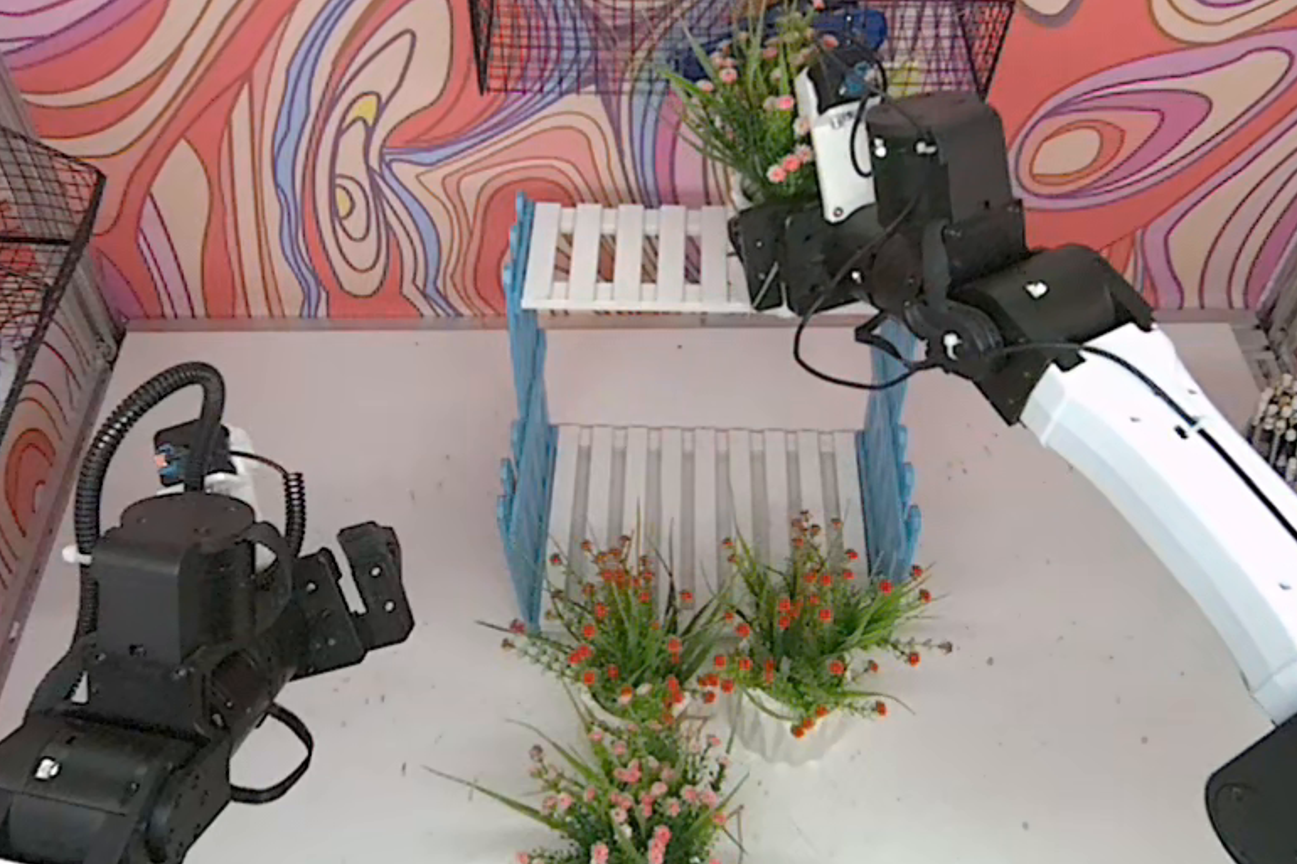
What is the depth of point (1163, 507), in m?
0.540
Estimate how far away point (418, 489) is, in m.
1.094
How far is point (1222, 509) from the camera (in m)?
0.529
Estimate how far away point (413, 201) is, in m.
1.154
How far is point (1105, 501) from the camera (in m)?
0.576
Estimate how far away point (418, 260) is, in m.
1.209
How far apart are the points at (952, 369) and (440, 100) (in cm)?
63.9
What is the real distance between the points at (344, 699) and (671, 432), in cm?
36.7
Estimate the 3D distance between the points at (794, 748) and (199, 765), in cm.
50.7
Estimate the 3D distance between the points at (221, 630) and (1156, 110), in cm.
92.8
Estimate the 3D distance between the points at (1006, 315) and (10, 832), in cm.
47.6
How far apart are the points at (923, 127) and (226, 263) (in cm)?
81.7
